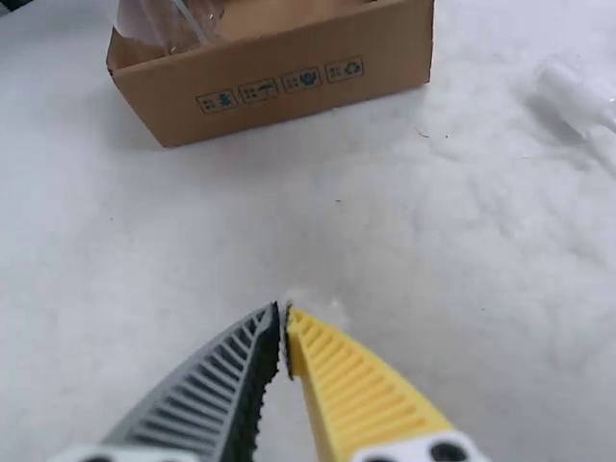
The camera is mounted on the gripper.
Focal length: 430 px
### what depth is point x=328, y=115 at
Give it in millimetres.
Somewhere near 267 mm.

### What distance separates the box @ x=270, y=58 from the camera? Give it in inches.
9.3 in, roughly.

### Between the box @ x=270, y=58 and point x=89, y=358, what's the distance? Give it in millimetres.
Somewhere around 182 mm.

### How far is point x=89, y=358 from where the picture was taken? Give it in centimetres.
About 21.9 cm.

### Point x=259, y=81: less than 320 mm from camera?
Yes

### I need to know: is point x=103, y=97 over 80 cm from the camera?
No

